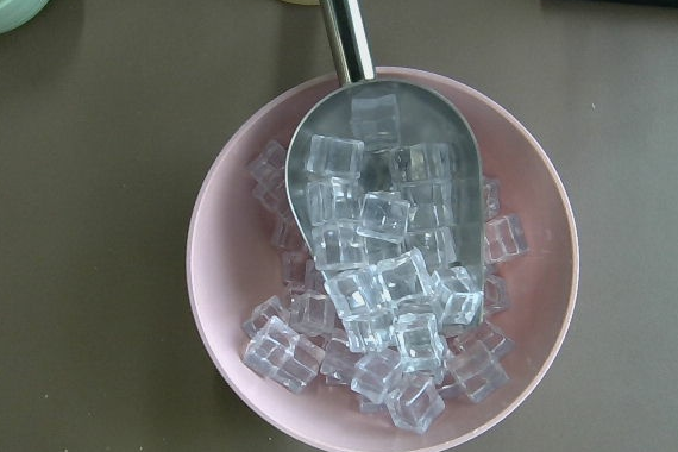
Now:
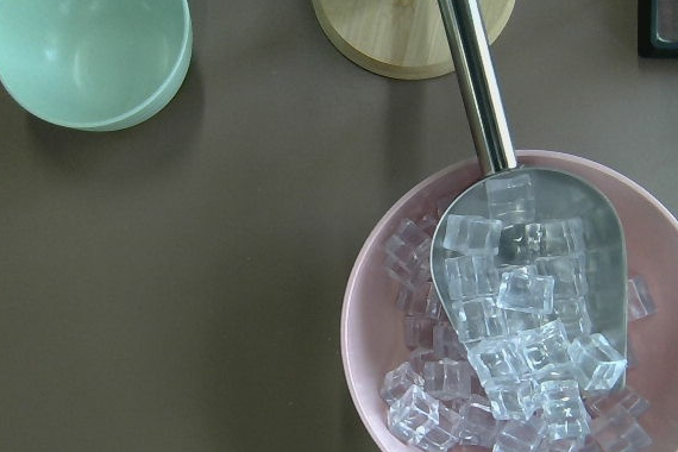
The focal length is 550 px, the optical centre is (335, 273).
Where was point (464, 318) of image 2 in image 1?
[323, 245]
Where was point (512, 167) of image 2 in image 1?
[368, 78]
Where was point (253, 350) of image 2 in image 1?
[126, 282]
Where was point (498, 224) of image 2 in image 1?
[361, 145]
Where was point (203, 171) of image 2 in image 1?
[80, 90]
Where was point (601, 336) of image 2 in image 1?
[463, 269]
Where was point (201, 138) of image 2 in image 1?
[78, 54]
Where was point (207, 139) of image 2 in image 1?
[85, 55]
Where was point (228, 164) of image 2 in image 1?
[107, 84]
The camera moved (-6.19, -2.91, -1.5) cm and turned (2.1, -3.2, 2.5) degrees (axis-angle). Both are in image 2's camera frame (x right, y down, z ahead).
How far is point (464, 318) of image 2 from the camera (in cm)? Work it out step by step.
Same point in image 1: (323, 245)
Lens distortion: small
With the camera's turn undone = (323, 245) rotated by (-2.1, 3.2, -2.5) degrees = (353, 265)
Parallax in x = 353 - 464 = -111 px
Pixels from centre = 353 - 335 = 18 px
Depth = (focal length × move right - pixels from centre × move ahead) / parallax = (550 × (-6.19) - 18 × (-1.5)) / (-111) = (-3404.5 - (-27)) / (-111) = -3377.5 / (-111) = 30.4 cm
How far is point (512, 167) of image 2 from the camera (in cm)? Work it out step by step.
Same point in image 1: (368, 78)
Lens distortion: small
With the camera's turn undone = (368, 78) rotated by (-2.1, 3.2, -2.5) degrees = (390, 98)
Parallax in x = 390 - 512 = -122 px
Pixels from centre = 390 - 335 = 55 px
Depth = (focal length × move right - pixels from centre × move ahead) / parallax = (550 × (-6.19) - 55 × (-1.5)) / (-122) = (-3404.5 - (-82.5)) / (-122) = -3322 / (-122) = 27.2 cm
